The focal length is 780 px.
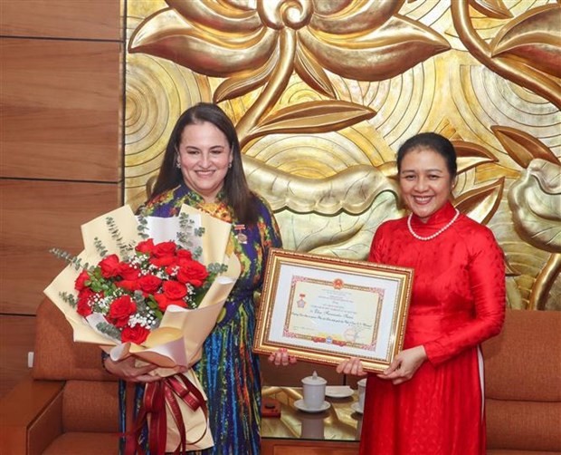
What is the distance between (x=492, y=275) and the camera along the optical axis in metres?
2.03

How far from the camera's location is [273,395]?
9.13 ft

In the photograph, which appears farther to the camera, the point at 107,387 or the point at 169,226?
the point at 107,387

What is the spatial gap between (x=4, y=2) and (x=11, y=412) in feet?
5.37

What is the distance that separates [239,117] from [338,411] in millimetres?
1236

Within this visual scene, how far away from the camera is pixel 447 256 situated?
2064mm

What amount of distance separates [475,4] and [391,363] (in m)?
1.67

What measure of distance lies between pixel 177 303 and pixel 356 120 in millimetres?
1564

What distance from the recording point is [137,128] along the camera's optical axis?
3.13 metres

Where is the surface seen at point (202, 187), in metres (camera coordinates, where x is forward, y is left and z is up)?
(2.05, 0.21, 0.11)

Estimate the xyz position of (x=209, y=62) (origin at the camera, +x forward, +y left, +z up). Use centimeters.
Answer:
(309, 28, 65)

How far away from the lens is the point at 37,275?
3.22m

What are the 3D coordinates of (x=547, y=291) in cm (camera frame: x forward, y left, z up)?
(317, -109, -26)

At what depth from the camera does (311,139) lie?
314 cm

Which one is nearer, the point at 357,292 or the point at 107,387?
the point at 357,292

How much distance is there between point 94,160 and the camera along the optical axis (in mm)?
3166

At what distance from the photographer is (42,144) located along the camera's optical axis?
318 cm

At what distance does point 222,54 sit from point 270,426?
4.80 ft

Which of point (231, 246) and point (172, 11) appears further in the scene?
point (172, 11)

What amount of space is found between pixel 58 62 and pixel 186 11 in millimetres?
565

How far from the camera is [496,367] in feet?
9.39
